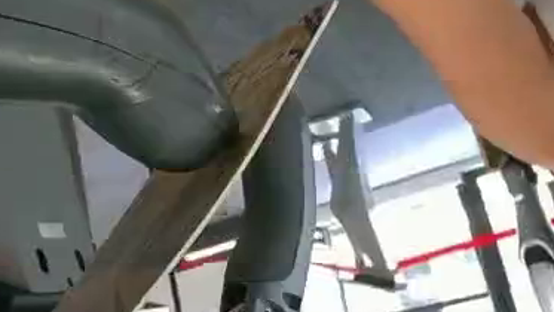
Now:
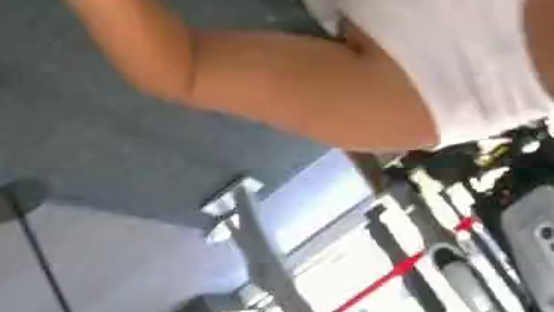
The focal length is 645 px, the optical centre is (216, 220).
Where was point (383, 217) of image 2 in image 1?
[480, 182]
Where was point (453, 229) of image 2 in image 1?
[552, 224]
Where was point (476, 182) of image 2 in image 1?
out of view
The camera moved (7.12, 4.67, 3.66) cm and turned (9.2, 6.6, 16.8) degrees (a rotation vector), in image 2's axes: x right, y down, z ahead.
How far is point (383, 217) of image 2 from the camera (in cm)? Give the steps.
Same point in image 1: (480, 182)
Lens distortion: small
Without the rotation = (480, 182) rotated by (-9.2, -6.6, -16.8) degrees = (390, 223)
Shift in x = 390 − 383 = 7 px, too small to triangulate
Depth ≈ 521.9 cm
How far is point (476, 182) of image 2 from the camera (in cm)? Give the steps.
Same point in image 1: out of view, so can't triangulate
Depth ≈ 173.4 cm
